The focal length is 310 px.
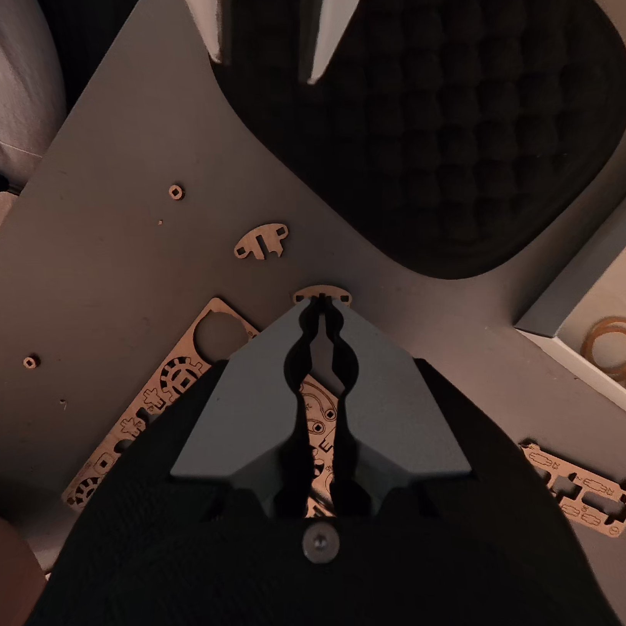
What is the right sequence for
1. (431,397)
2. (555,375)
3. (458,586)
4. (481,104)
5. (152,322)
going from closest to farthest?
(458,586), (431,397), (481,104), (555,375), (152,322)

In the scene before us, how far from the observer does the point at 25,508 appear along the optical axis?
205 millimetres

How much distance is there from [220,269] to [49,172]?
0.356 ft

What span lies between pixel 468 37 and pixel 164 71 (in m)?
0.145

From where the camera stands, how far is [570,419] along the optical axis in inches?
6.10

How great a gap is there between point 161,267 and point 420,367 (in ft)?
0.497

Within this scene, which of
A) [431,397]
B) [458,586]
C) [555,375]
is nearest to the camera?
[458,586]

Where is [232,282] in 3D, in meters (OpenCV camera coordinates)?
(-0.044, -0.016, 0.174)

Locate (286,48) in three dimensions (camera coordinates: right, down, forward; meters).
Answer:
(-0.011, -0.115, 0.141)

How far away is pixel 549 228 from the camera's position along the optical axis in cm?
14.9

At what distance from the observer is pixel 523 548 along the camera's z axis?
0.049 m

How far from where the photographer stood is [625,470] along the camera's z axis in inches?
6.02

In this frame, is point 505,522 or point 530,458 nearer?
point 505,522

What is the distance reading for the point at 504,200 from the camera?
0.441ft

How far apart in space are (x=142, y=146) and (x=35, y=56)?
0.616 ft

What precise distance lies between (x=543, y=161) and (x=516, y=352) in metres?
0.089

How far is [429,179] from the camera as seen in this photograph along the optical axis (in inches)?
5.43

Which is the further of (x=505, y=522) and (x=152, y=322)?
(x=152, y=322)

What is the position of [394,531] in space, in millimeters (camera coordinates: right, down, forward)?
(14, 36, 49)

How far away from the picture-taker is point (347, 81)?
0.139 metres

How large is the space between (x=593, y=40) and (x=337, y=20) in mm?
128

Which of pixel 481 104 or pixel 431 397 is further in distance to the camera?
pixel 481 104

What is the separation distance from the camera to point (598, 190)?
0.474ft
